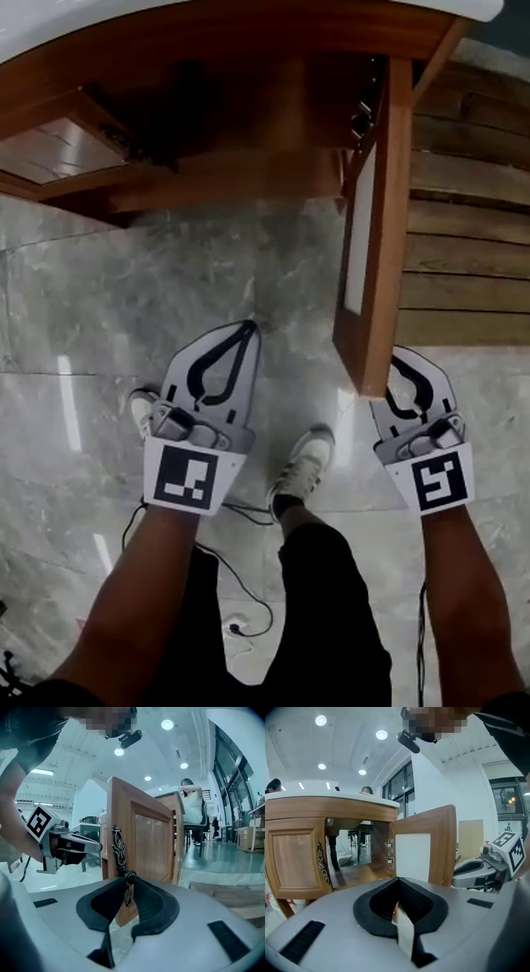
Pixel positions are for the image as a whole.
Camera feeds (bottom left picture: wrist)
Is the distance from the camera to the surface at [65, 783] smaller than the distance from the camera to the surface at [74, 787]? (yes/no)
Yes
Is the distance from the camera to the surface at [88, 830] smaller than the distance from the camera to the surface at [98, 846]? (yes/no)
No
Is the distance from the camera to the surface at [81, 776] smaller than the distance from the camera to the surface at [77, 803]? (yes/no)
Yes
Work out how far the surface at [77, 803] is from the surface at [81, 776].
1.13 m
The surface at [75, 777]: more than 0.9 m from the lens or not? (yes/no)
Yes
